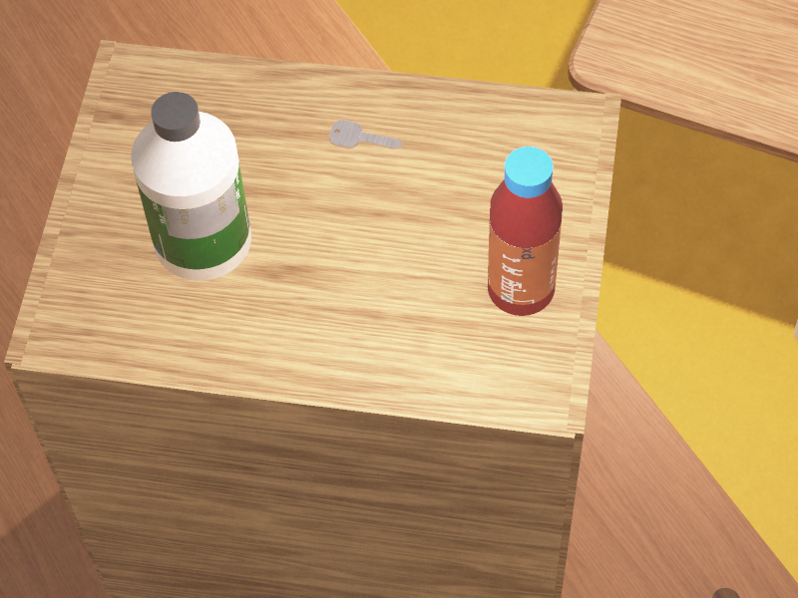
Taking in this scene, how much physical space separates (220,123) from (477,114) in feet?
0.725

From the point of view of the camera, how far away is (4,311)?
1900 mm

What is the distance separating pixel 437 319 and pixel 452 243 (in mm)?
62

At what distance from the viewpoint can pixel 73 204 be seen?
1.291 metres

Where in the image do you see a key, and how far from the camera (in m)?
(356,136), 1.312 m

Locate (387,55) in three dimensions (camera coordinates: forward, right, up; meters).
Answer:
(3.030, -0.019, 0.410)

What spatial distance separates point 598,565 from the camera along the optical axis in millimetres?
1736

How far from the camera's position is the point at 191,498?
53.92 inches

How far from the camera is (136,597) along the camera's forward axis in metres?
1.575

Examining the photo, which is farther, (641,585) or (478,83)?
(641,585)

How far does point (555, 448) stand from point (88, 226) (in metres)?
0.367

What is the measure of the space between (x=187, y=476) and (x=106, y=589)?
291 millimetres

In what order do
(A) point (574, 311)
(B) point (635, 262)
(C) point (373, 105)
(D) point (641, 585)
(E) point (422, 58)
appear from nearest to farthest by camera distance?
(A) point (574, 311) → (C) point (373, 105) → (D) point (641, 585) → (B) point (635, 262) → (E) point (422, 58)

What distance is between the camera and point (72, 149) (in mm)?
1315

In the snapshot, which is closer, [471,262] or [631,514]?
[471,262]

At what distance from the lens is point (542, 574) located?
139.3 centimetres

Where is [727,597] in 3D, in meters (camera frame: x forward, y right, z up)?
(1.667, 0.304, -0.276)

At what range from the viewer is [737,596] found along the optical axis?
166.7 cm
